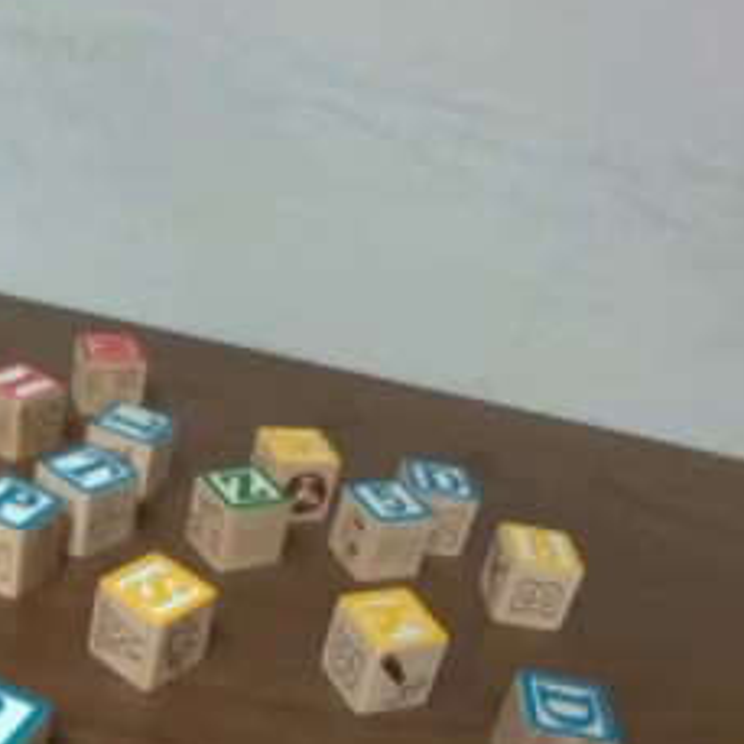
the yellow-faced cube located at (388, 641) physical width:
4.4 cm
